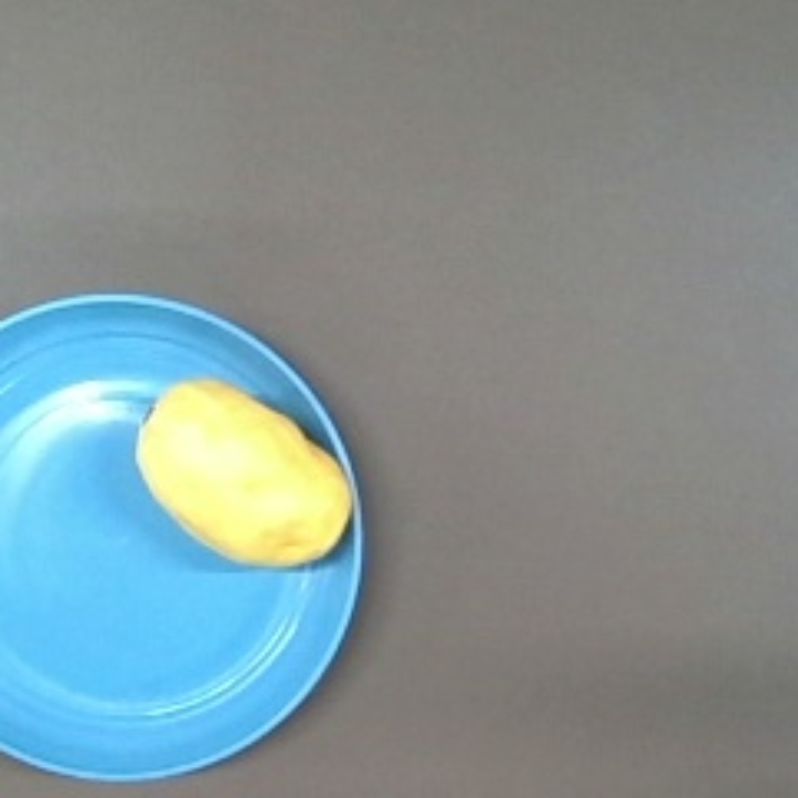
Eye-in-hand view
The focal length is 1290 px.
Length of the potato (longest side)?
about 86mm
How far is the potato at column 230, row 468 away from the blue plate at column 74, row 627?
about 110mm
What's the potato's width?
about 56mm
